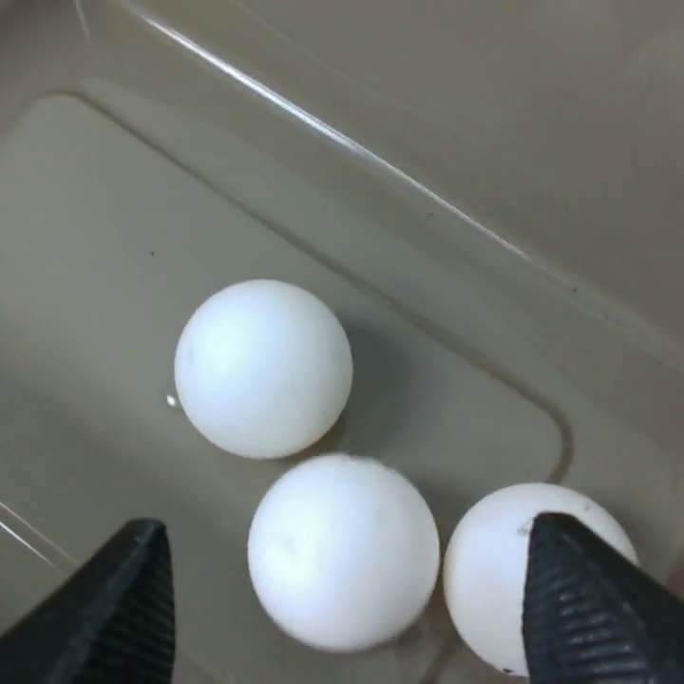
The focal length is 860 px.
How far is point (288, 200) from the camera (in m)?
0.228
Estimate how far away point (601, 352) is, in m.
0.217
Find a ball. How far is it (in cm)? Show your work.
Pixel: (344, 535)
Edge pixels: (299, 640), (387, 466)
Span in the image = √((387 − 299)² + (640 − 466)²) = 195 px
Physical span ≈ 3.7 cm
Distance = focal length × physical span / span in the image = 860 × 3.7 / 195 = 16.3 cm
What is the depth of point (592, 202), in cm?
20.5
